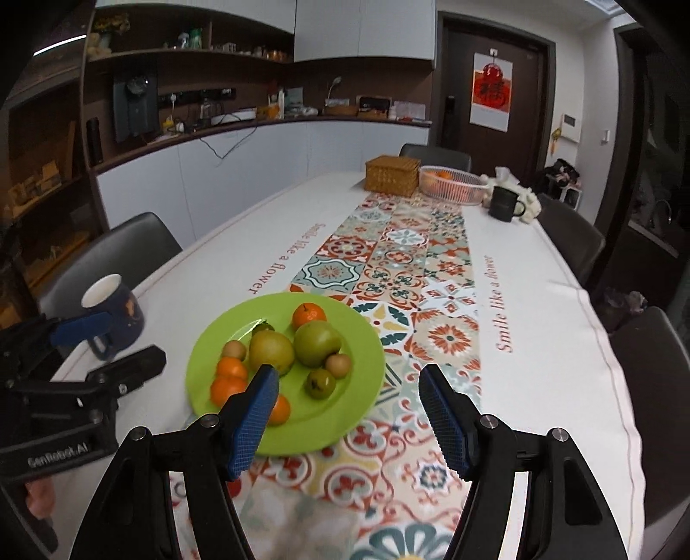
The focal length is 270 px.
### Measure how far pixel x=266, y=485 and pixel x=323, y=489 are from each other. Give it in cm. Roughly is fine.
5 centimetres.

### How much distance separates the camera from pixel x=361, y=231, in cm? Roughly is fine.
57 centimetres.

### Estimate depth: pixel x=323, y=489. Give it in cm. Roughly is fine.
18 centimetres.

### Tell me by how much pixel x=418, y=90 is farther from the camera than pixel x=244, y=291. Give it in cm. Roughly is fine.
112 centimetres.

